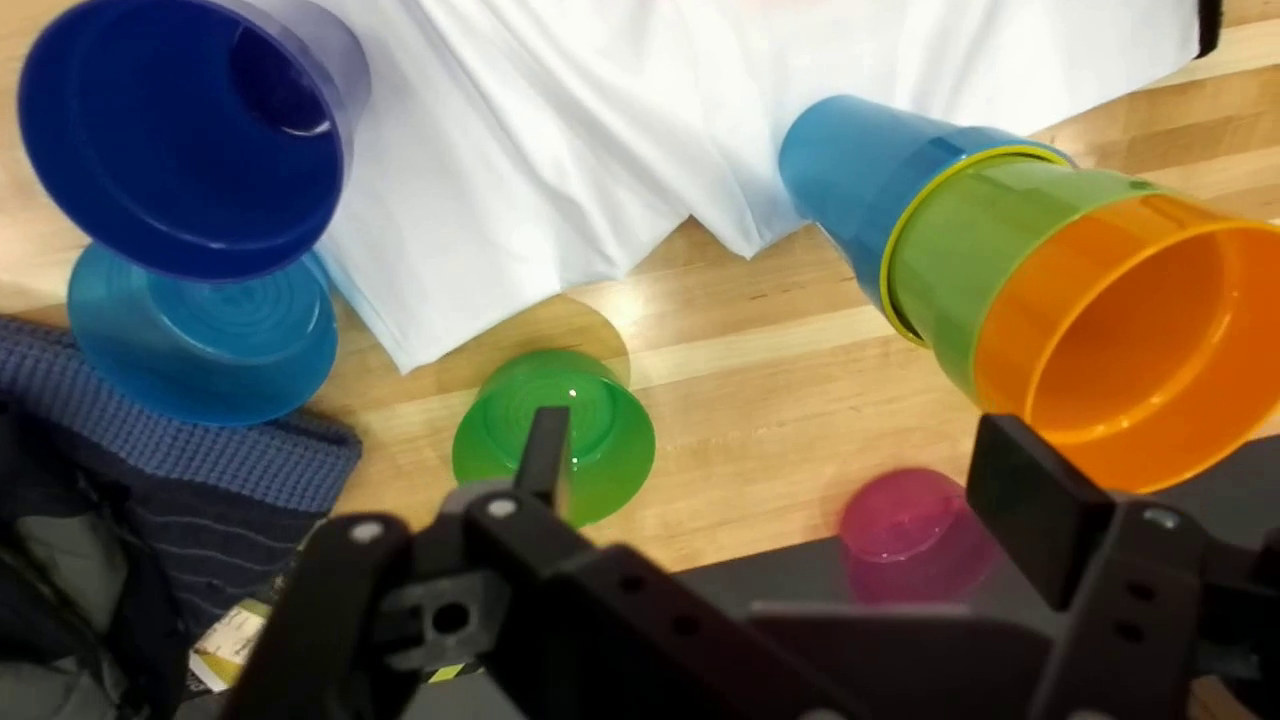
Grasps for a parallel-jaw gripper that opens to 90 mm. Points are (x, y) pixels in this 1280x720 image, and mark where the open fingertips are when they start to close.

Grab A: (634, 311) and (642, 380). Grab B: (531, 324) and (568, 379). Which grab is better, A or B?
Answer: B

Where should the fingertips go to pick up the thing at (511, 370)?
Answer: [[529, 384], [555, 322]]

